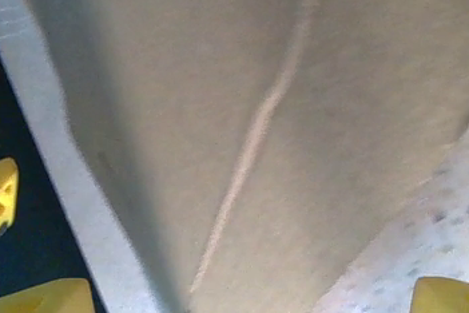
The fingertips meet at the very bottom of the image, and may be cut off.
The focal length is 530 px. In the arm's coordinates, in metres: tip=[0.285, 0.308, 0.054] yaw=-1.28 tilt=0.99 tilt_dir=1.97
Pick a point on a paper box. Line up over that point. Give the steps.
Paper box: pixel (349, 134)
Where the gripper would land: (416, 212)
Offset right in the picture ≈ -0.020 m
Offset up in the picture ≈ 0.009 m
Picture right, in the arm's axes = (cos(yaw), sin(yaw)) = (cos(-1.28), sin(-1.28)) = (0.287, -0.958)
Picture up, in the arm's axes = (-sin(yaw), cos(yaw)) = (0.958, 0.287)
Move = offset right × picture right + offset up × picture up = -0.020 × (0.287, -0.958) + 0.009 × (0.958, 0.287) = (0.003, 0.022) m
Goal = tip + move = (0.285, 0.308) + (0.003, 0.022) = (0.288, 0.330) m
Length of the move = √(0.003² + 0.022²) = 0.022 m
Lined up already (within 0.02 m)? 0.022 ≥ 0.02, so no
